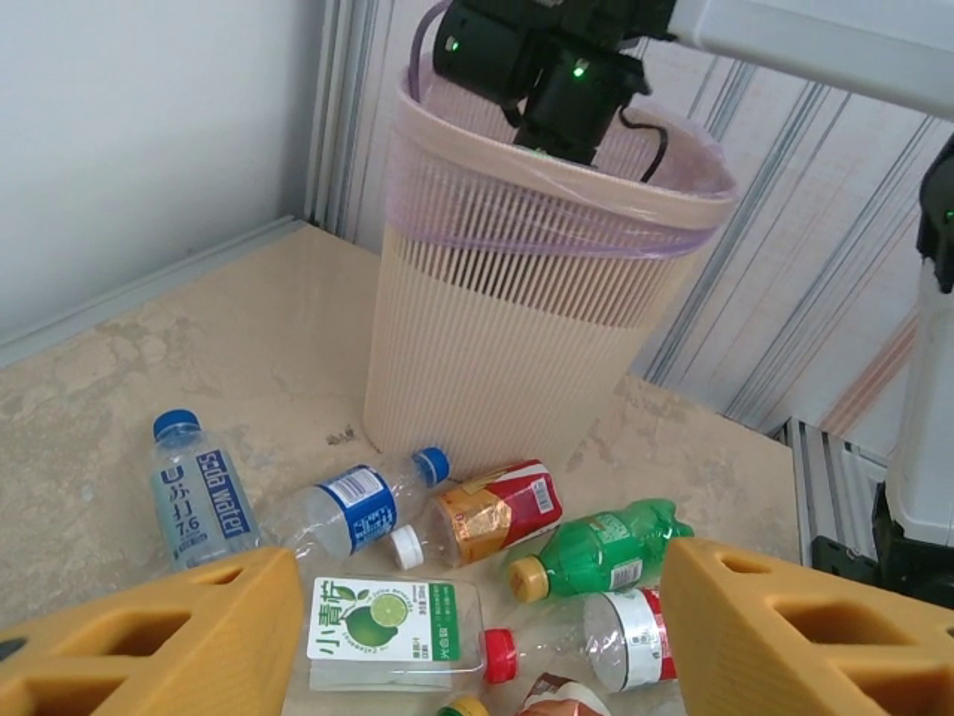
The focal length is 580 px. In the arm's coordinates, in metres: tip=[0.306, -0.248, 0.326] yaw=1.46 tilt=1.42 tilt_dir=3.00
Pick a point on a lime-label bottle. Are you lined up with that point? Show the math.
Lime-label bottle: pixel (380, 634)
Going straight down, the gripper lands: below the image
Error right in the image ≈ 0.005 m
Error up in the image ≈ 0.135 m
Image right, in the arm's axes = (cos(yaw), sin(yaw)) = (cos(1.46), sin(1.46)) = (0.111, 0.994)
Image up, in the arm's axes = (-sin(yaw), cos(yaw)) = (-0.994, 0.111)
Move = error right × image right + error up × image up = 0.005 × (0.111, 0.994) + 0.135 × (-0.994, 0.111) = (-0.134, 0.020) m
New position = tip + move = (0.306, -0.248) + (-0.134, 0.020) = (0.172, -0.228) m
Distance to move = √((-0.134)² + 0.020²) = 0.135 m
Lined up (within 0.02 m)? 0.135 ≥ 0.02, so no
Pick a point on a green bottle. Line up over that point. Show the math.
Green bottle: pixel (596, 549)
Going straight down, the gripper lands: below the image
Error right in the image ≈ 0.152 m
Error up in the image ≈ 0.214 m
Image right, in the arm's axes = (cos(yaw), sin(yaw)) = (cos(1.46), sin(1.46)) = (0.111, 0.994)
Image up, in the arm's axes = (-sin(yaw), cos(yaw)) = (-0.994, 0.111)
Move = error right × image right + error up × image up = 0.152 × (0.111, 0.994) + 0.214 × (-0.994, 0.111) = (-0.196, 0.175) m
New position = tip + move = (0.306, -0.248) + (-0.196, 0.175) = (0.110, -0.073) m
Distance to move = √((-0.196)² + 0.175²) = 0.263 m
Lined up to begin with (within 0.02 m)? 0.263 ≥ 0.02, so no
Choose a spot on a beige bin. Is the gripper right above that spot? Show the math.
Beige bin: pixel (522, 313)
Going straight down, the gripper lands: below the image
Error right in the image ≈ 0.058 m
Error up in the image ≈ 0.284 m
Image right, in the arm's axes = (cos(yaw), sin(yaw)) = (cos(1.46), sin(1.46)) = (0.111, 0.994)
Image up, in the arm's axes = (-sin(yaw), cos(yaw)) = (-0.994, 0.111)
Move = error right × image right + error up × image up = 0.058 × (0.111, 0.994) + 0.284 × (-0.994, 0.111) = (-0.276, 0.089) m
New position = tip + move = (0.306, -0.248) + (-0.276, 0.089) = (0.030, -0.159) m
Distance to move = √((-0.276)² + 0.089²) = 0.290 m
Lined up (within 0.02 m)? 0.290 ≥ 0.02, so no
